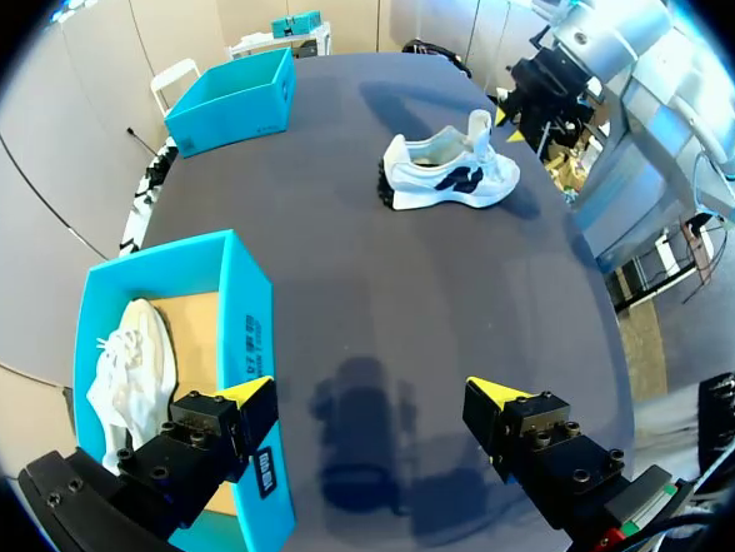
Q1. Depth check: is pixel (535,424) in front of the teal shoebox at (245,338) from the camera's point of view?
A1. Yes

Q2. How far from the teal shoebox at (245,338) is pixel (239,273) in centimeters? Reply in plain English.
A2. The 3D distance between pixel (239,273) and the teal shoebox at (245,338) comes to 7.1 centimetres.

Q3. Next: pixel (239,273) or pixel (591,367), which is closer to the camera? Reply in plain English.
A3. Out of pixel (239,273) and pixel (591,367), closest to the camera is pixel (239,273).

Q4. Range to pixel (165,289) in centimeters? Reply in plain English.
A4. In this image, the depth of pixel (165,289) is roughly 33.8 centimetres.

Q5. Camera-to-pixel (183,263) range in centimeters? Reply in plain English.
A5. The depth at pixel (183,263) is 28.4 centimetres.

Q6. Given pixel (499,306) and pixel (315,429), return the one closer to the camera. Reply in plain English.
A6. Of pixel (499,306) and pixel (315,429), the camera is closer to pixel (315,429).

Q7. Tell me how far it is between pixel (499,306) and pixel (183,263). [centimeters] Reply in plain English.
A7. Measured point to point, pixel (499,306) and pixel (183,263) are 45.9 centimetres apart.

